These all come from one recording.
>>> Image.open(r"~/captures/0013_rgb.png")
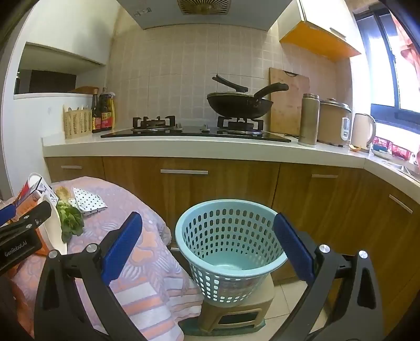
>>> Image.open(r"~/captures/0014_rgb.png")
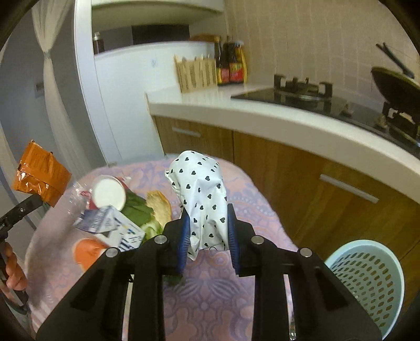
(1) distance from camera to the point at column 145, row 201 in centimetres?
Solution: ~23.6 centimetres
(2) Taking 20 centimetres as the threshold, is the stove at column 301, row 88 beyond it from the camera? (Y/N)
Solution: Y
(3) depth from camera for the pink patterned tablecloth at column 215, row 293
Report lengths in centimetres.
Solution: ~14.6 centimetres
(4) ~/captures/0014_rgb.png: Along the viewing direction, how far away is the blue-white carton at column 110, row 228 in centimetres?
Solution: ~13.3 centimetres
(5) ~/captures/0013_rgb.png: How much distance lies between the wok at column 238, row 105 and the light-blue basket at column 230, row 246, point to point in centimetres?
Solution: ~52.7 centimetres
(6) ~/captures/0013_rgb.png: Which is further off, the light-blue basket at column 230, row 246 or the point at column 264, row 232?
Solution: the light-blue basket at column 230, row 246
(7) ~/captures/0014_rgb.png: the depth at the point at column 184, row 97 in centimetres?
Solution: ~53.9 centimetres
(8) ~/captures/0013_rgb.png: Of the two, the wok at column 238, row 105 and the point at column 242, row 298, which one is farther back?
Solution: the wok at column 238, row 105
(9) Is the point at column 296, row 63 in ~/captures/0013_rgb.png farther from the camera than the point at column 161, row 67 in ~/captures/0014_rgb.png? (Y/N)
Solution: Y
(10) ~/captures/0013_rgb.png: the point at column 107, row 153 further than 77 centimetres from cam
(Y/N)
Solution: N
